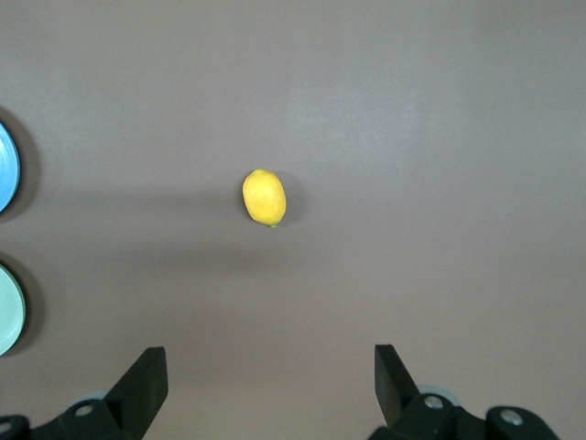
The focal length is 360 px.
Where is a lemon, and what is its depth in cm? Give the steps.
Location: (263, 192)
Edge pixels: (255, 170), (274, 225)
Size in the image = sqrt((274 - 255)**2 + (225 - 170)**2) = 58 px
Actual size ~ 8.8 cm
Depth = focal length * actual size / size in the image = 360 * 8.8 / 58 = 54.6 cm
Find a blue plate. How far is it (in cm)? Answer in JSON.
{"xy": [9, 155], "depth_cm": 53.9}
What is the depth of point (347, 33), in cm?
52.5
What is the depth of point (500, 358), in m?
0.622
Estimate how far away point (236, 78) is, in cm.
53.6
